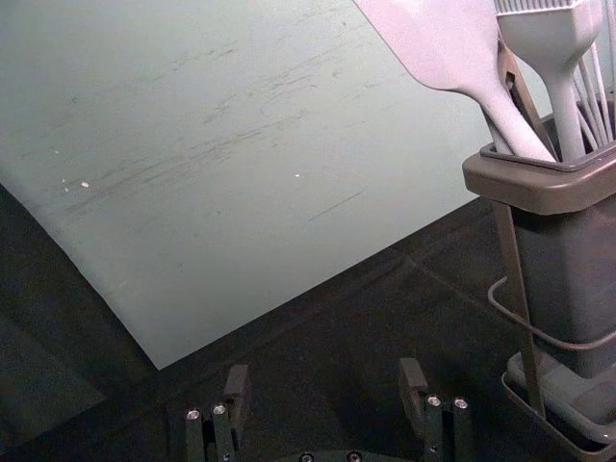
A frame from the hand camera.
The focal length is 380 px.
Depth of the spot at pixel (543,260) from the viewer?
[1] 203 mm [2] 441 mm
1

How far apart, point to point, are the spot at pixel (468,235) and the spot at pixel (543,260)?
[1] 310 mm [2] 218 mm
2

checking depth order, the spot at pixel (468,235) or the spot at pixel (438,83) nearer the camera?
[1] the spot at pixel (438,83) [2] the spot at pixel (468,235)
1

How far into the scene is the spot at pixel (484,203), counting from the camera?
[1] 921 mm [2] 647 mm [3] 454 mm
3

The spot at pixel (164,345): less than 300 mm from camera?
[1] Yes [2] No
2

What's the as-the-crow-flies distance from the spot at pixel (438,83) to the spot at pixel (181,205)?
[1] 557 mm [2] 1124 mm
1

What distance separates the spot at pixel (5,320) from the camera?
[1] 1060 mm [2] 521 mm
2

